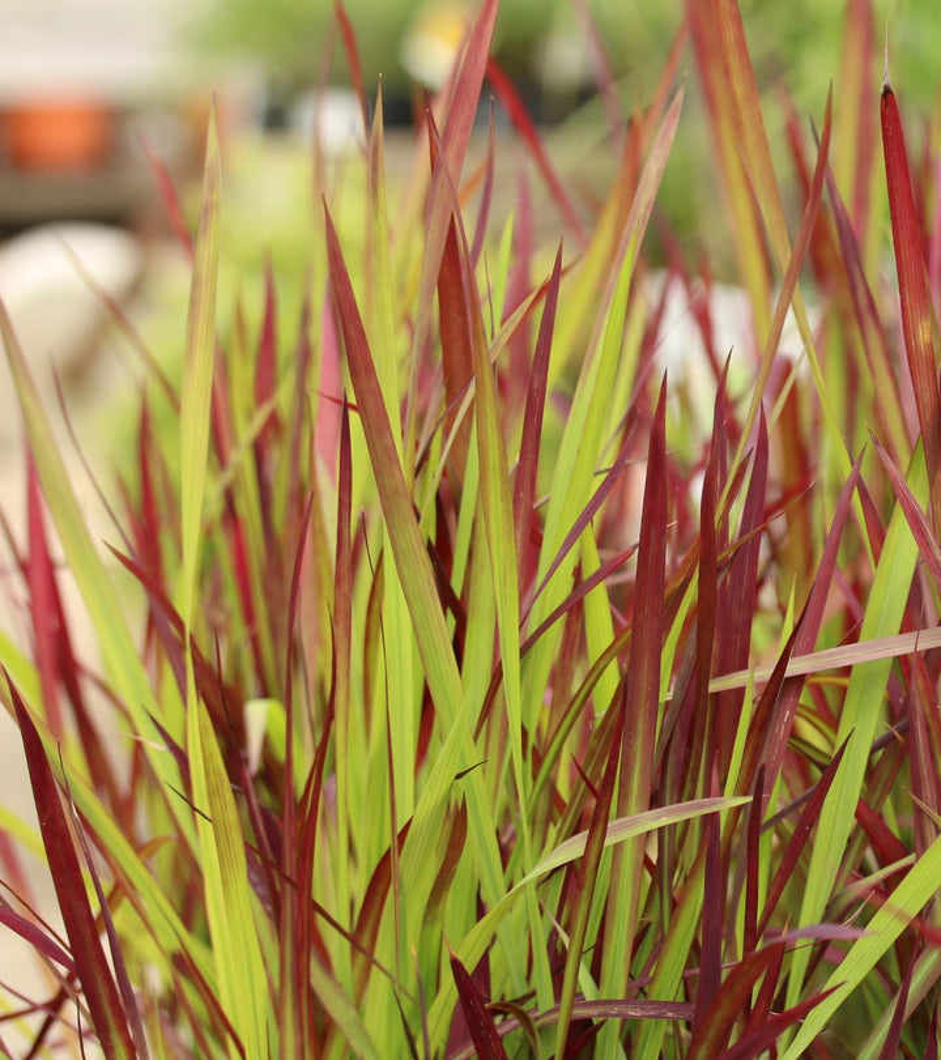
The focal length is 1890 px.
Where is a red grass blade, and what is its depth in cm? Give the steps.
Position in the image: (535, 431)
Edges: (522, 596), (561, 246)
Size in pixels = √((561 − 522)² + (596 − 246)²) = 352 px
Physical size ≈ 12.4 cm
Depth = focal length × physical size / size in pixels = 1890 × 12.4 / 352 = 66.6 cm
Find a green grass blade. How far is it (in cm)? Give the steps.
Position in the image: (199, 370)
Edges: (187, 629), (211, 115)
Size in pixels = √((211 − 187)² + (629 − 115)²) = 515 px
Physical size ≈ 18.2 cm
Depth = focal length × physical size / size in pixels = 1890 × 18.2 / 515 = 66.8 cm
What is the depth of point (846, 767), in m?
0.66
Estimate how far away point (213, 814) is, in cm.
65.2
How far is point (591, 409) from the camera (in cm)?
66.2
